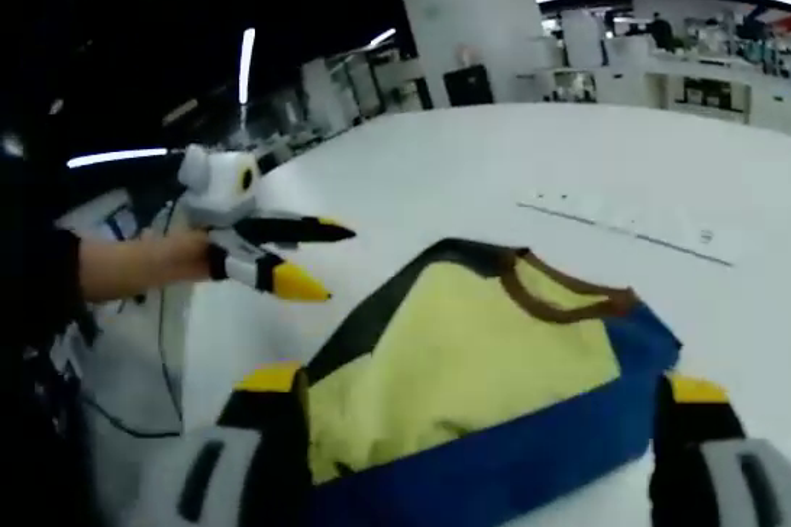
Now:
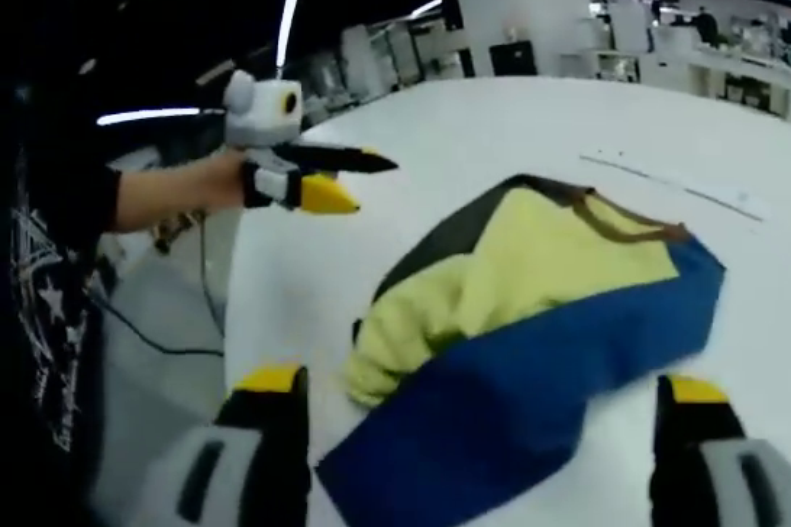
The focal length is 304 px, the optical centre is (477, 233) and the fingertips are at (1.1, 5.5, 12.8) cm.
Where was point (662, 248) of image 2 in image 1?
[603, 329]
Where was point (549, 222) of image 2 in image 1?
[472, 299]
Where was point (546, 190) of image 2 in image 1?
[473, 256]
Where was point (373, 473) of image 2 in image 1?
out of view
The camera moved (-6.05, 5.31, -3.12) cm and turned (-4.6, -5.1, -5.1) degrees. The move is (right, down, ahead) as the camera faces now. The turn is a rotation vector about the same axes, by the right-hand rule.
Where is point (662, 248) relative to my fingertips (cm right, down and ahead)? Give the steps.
Same point in image 1: (603, 329)
Lens distortion: too large to triangulate
Depth by eye: about 24.7 cm
Right of the camera: about 17.4 cm
Down from the camera: about 1.4 cm
Offset = (right, down, depth) - fingertips = (17.4, 1.4, 24.7) - (1.1, 5.5, 12.8) = (16.3, -4.1, 11.9) cm
Would the fingertips close on that exact spot? no
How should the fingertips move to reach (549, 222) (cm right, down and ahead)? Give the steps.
Same point in image 1: (472, 299)
Lens distortion: small
With the camera's turn undone = (472, 299) rotated by (4.6, 5.1, 5.1) degrees = (494, 274)
Shift in x = 494 - 549 = -55 px
Pixels from centre = 494 - 477 = 17 px
Depth = (focal length * move right - pixels from centre * move ahead) / shift = (304 * (-6.05) - 17 * (-3.12)) / (-55) = (-1839.2 - (-53.04)) / (-55) = -1786.16 / (-55) = 32.5 cm
Right of the camera: about 7.9 cm
Down from the camera: about -1.2 cm
Offset = (right, down, depth) - fingertips = (7.9, -1.2, 32.5) - (1.1, 5.5, 12.8) = (6.8, -6.7, 19.7) cm
Would the fingertips close on that exact spot? no
